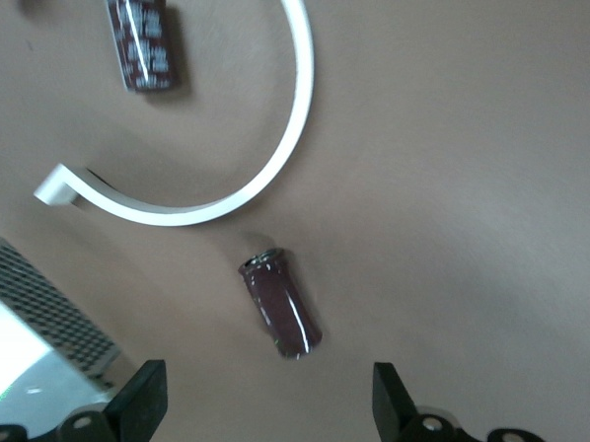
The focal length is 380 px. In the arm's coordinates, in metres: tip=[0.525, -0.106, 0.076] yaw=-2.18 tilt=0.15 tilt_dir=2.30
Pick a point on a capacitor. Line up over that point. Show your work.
Capacitor: pixel (280, 303)
Where the gripper would land: (279, 318)
Gap right in the picture ≈ 0.000 m
Gap up in the picture ≈ 0.010 m
Picture right, in the arm's axes = (cos(yaw), sin(yaw)) = (cos(-2.18), sin(-2.18)) = (-0.572, -0.820)
Picture up, in the arm's axes = (-sin(yaw), cos(yaw)) = (0.820, -0.572)
Move = gap right × picture right + gap up × picture up = 0.000 × (-0.572, -0.820) + 0.010 × (0.820, -0.572) = (0.008, -0.006) m
Goal = tip + move = (0.525, -0.106) + (0.008, -0.006) = (0.533, -0.112) m
Distance to move = √(0.008² + (-0.006)²) = 0.010 m
Lined up to begin with (within 0.02 m)? 0.010 < 0.02, so yes
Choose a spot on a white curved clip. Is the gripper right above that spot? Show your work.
White curved clip: pixel (262, 178)
Where the gripper would land: (279, 318)
Gap right in the picture ≈ -0.007 m
Gap up in the picture ≈ 0.084 m
Picture right, in the arm's axes = (cos(yaw), sin(yaw)) = (cos(-2.18), sin(-2.18)) = (-0.572, -0.820)
Picture up, in the arm's axes = (-sin(yaw), cos(yaw)) = (0.820, -0.572)
Move = gap right × picture right + gap up × picture up = -0.007 × (-0.572, -0.820) + 0.084 × (0.820, -0.572) = (0.073, -0.042) m
Goal = tip + move = (0.525, -0.106) + (0.073, -0.042) = (0.598, -0.148) m
Distance to move = √(0.073² + (-0.042)²) = 0.084 m
Lined up (within 0.02 m)? 0.084 ≥ 0.02, so no
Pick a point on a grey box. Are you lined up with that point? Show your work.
Grey box: pixel (35, 325)
Where the gripper would land: (279, 318)
Gap right in the picture ≈ -0.144 m
Gap up in the picture ≈ 0.002 m
Picture right, in the arm's axes = (cos(yaw), sin(yaw)) = (cos(-2.18), sin(-2.18)) = (-0.572, -0.820)
Picture up, in the arm's axes = (-sin(yaw), cos(yaw)) = (0.820, -0.572)
Move = gap right × picture right + gap up × picture up = -0.144 × (-0.572, -0.820) + 0.002 × (0.820, -0.572) = (0.084, 0.117) m
Goal = tip + move = (0.525, -0.106) + (0.084, 0.117) = (0.609, 0.011) m
Distance to move = √(0.084² + 0.117²) = 0.144 m
Lined up (within 0.02 m)? 0.144 ≥ 0.02, so no
